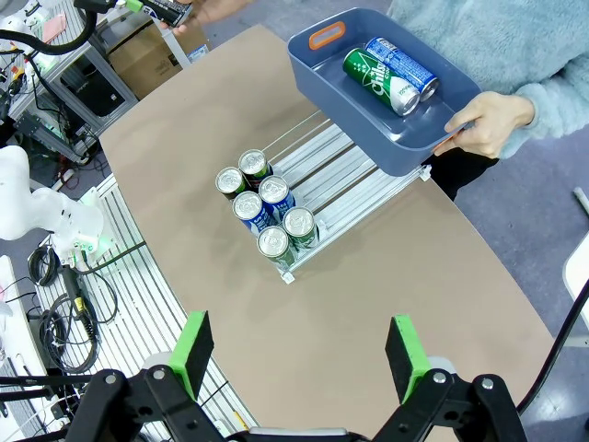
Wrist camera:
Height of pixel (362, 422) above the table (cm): 0
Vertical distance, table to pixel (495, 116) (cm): 29
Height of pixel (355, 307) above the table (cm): 0
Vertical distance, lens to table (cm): 66
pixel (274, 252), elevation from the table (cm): 14
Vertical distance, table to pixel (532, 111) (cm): 28
